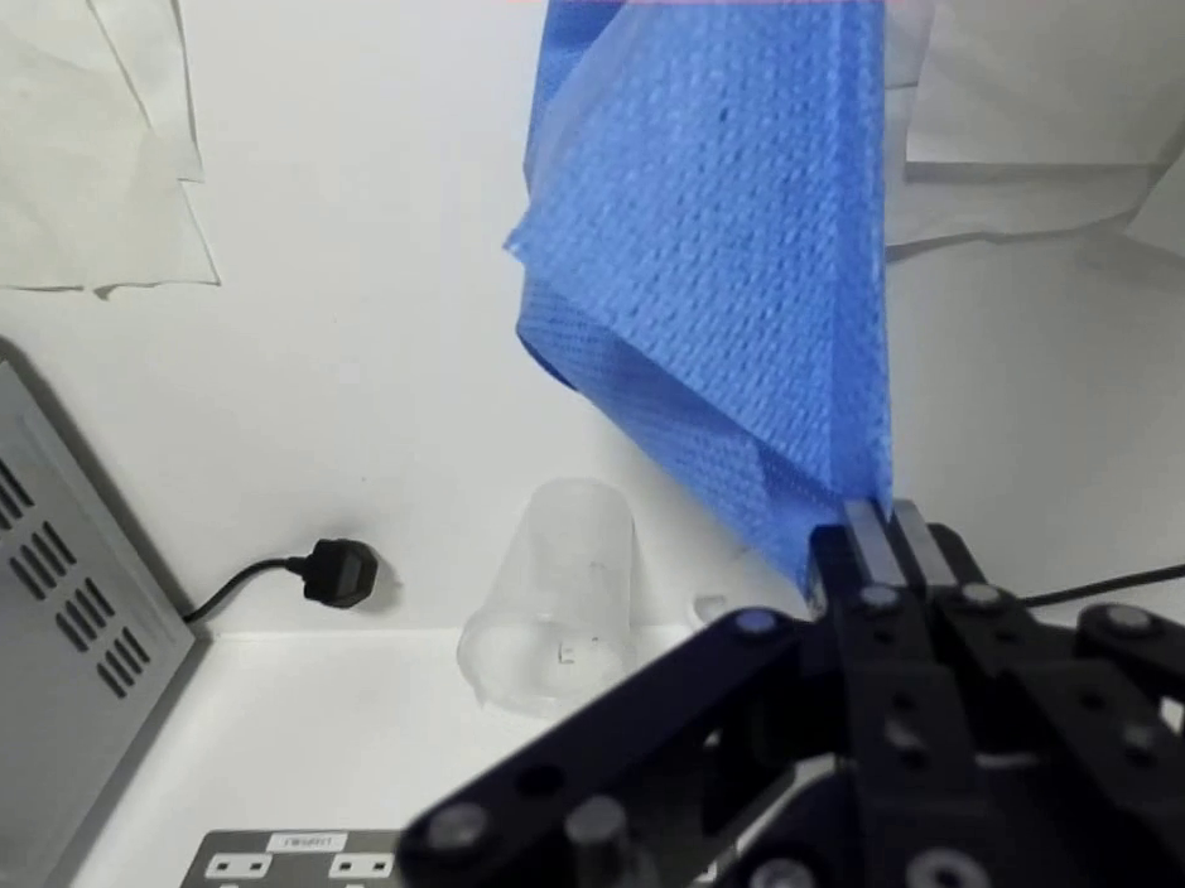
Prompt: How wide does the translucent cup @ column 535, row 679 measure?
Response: ~3.5 inches

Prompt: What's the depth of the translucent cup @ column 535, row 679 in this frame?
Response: ~21.1 inches

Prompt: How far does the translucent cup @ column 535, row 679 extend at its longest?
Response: ~5.8 inches

